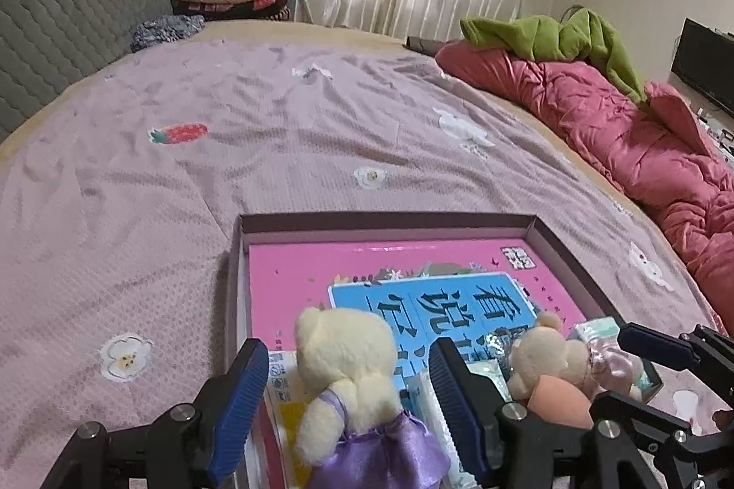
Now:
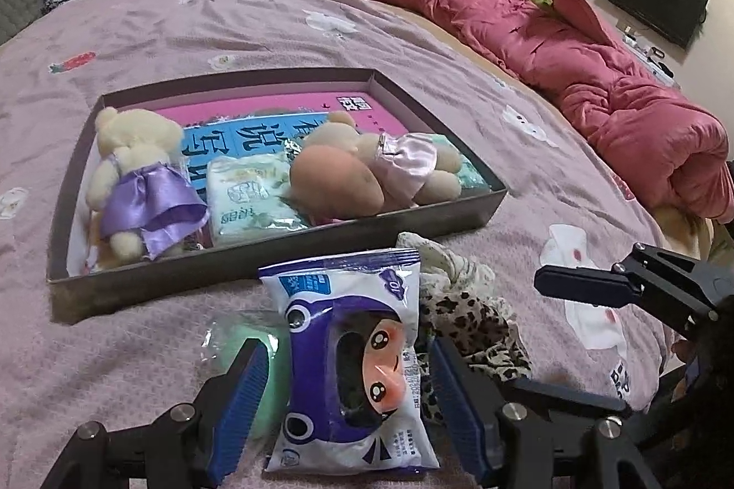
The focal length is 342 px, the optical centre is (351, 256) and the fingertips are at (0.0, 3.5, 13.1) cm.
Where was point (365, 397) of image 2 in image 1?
out of view
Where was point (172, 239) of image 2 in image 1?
out of view
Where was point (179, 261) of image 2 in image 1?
out of view
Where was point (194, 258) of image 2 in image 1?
out of view
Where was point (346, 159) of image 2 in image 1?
[575, 394]
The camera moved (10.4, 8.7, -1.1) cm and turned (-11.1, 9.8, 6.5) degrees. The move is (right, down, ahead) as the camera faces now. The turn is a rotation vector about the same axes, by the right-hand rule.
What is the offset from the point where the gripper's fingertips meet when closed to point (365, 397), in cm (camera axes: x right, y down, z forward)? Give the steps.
In image 1: out of view, so can't triangulate
Estimated depth ≈ 13.2 cm
Right of the camera ≈ 0.6 cm
Down from the camera ≈ 5.8 cm
Offset = (right, down, depth) − fingertips = (0.6, 5.8, 13.2) − (0.0, 3.5, 13.1) = (0.6, 2.3, 0.1) cm
Would the fingertips close on that exact spot? no
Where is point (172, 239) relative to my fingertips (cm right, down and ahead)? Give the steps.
In image 1: out of view, so can't triangulate
Estimated depth ≈ 14.5 cm
Right of the camera ≈ -8.4 cm
Down from the camera ≈ -0.8 cm
Offset = (right, down, depth) − fingertips = (-8.4, -0.8, 14.5) − (0.0, 3.5, 13.1) = (-8.4, -4.3, 1.4) cm
Would the fingertips close on that exact spot? no
